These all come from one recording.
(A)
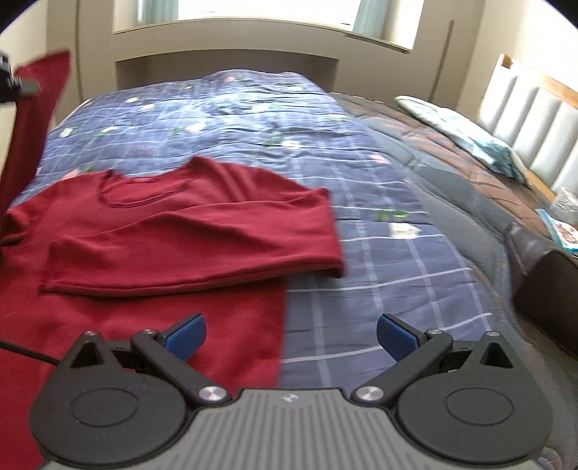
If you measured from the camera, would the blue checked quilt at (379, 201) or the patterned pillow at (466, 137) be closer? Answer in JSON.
{"estimate": "blue checked quilt"}
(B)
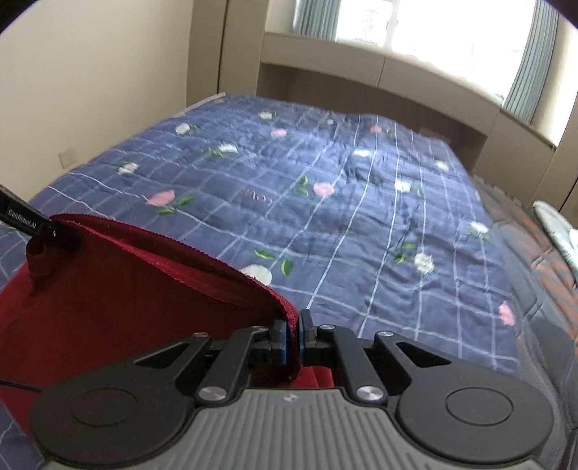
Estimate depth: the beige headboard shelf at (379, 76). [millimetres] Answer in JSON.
{"estimate_mm": 1111}
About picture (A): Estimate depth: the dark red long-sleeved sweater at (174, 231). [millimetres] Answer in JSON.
{"estimate_mm": 268}
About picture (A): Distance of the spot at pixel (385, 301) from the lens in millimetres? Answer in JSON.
{"estimate_mm": 255}
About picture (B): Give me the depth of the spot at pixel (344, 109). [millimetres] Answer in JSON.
{"estimate_mm": 1624}
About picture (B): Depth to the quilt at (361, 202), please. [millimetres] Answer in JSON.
{"estimate_mm": 469}
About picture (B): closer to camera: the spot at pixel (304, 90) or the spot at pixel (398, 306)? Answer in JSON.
{"estimate": "spot at pixel (398, 306)"}
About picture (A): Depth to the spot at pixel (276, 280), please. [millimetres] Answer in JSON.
{"estimate_mm": 239}
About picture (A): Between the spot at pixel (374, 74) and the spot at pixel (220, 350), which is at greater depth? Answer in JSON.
{"estimate": "spot at pixel (374, 74)"}
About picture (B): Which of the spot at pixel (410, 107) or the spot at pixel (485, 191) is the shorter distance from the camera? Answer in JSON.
{"estimate": "spot at pixel (485, 191)"}
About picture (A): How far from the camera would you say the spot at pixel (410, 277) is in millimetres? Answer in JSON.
{"estimate_mm": 279}
